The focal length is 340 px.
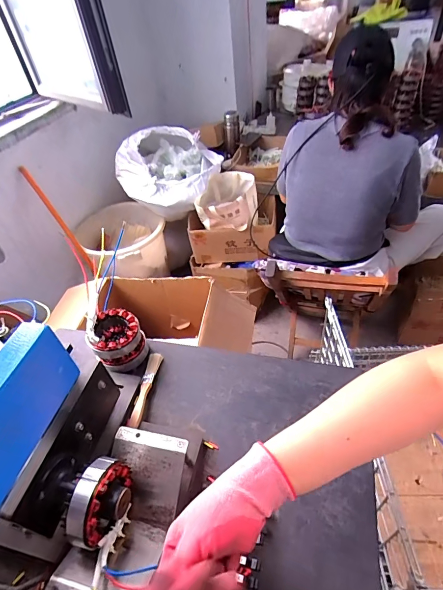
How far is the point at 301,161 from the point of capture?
1007 mm

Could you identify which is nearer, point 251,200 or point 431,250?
point 431,250

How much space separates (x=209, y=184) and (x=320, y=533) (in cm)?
125.3

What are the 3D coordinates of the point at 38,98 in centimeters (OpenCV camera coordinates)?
(-73.4, -78.7, 138.4)

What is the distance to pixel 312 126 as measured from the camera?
3.099ft

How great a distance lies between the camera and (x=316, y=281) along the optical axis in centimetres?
93.8

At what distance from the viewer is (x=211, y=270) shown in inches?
59.42

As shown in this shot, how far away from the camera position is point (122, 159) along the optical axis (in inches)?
57.70

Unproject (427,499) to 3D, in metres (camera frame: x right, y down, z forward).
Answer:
(0.572, 0.570, 0.960)

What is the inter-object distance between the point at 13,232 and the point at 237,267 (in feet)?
2.876

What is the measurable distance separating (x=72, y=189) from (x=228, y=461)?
4.912 ft

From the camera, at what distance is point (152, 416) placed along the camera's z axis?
543mm

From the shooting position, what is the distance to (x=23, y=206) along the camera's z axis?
4.213 ft

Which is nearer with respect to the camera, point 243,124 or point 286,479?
point 286,479

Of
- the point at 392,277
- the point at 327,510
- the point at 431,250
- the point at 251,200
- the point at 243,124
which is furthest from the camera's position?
the point at 243,124

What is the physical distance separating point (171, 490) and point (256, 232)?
3.519 feet

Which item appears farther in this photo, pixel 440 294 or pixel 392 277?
pixel 440 294

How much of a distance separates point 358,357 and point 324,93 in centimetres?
117.8

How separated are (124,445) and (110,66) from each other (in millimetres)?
1086

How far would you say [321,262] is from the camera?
42.80 inches

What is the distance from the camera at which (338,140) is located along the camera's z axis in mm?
912

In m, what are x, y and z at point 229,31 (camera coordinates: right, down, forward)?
(0.038, -1.315, 1.720)

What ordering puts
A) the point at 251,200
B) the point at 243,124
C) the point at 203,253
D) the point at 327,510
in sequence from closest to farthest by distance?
the point at 327,510 < the point at 251,200 < the point at 203,253 < the point at 243,124
